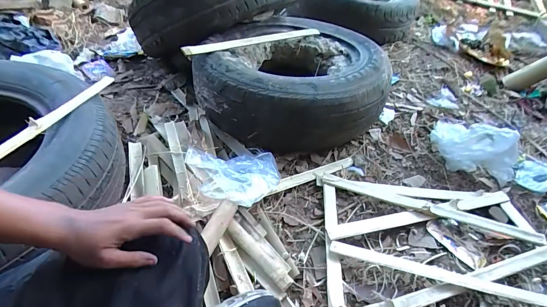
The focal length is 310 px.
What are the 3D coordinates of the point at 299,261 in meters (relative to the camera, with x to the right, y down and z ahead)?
(0.053, 0.221, 0.640)

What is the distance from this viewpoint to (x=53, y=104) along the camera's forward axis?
0.693 meters

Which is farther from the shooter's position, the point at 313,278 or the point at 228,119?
the point at 228,119

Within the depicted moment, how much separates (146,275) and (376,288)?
440mm

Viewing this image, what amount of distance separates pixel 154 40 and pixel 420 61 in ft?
3.522

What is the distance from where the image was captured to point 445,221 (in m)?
0.739

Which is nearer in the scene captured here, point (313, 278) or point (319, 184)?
point (313, 278)

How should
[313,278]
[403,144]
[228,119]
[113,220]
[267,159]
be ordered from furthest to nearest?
[403,144] > [228,119] > [267,159] > [313,278] > [113,220]

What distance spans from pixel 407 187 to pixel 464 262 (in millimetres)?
213

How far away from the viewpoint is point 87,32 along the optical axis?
1.344 m

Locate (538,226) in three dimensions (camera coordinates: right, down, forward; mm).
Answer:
(658, 182, 777)

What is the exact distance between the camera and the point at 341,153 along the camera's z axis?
865 millimetres

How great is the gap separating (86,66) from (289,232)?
99.4 centimetres

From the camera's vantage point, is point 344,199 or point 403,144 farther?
point 403,144

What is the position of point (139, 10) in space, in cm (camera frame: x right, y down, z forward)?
(-40.8, -43.6, 95.4)

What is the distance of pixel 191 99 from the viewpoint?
99.3 cm

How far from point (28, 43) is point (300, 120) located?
39.70 inches

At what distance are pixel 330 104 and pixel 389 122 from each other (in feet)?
1.124

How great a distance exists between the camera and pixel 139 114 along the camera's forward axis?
0.933 meters

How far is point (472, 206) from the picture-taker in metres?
0.776

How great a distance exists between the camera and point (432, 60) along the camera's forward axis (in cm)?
136.0

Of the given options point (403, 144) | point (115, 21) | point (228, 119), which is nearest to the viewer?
point (228, 119)

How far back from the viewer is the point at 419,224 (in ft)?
2.372
